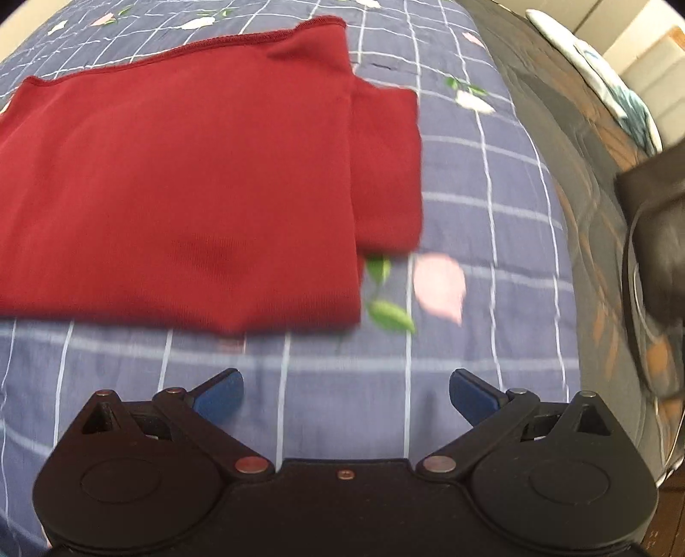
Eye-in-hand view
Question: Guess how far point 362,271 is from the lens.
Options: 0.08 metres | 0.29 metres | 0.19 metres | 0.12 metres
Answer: 0.19 metres

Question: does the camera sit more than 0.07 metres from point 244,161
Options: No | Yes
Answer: Yes

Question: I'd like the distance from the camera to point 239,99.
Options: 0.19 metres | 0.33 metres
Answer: 0.19 metres

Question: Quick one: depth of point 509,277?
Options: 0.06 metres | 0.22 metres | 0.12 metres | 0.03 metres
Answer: 0.22 metres

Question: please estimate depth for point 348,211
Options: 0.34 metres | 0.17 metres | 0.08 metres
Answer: 0.17 metres

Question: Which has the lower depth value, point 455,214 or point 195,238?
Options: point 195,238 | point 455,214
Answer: point 195,238

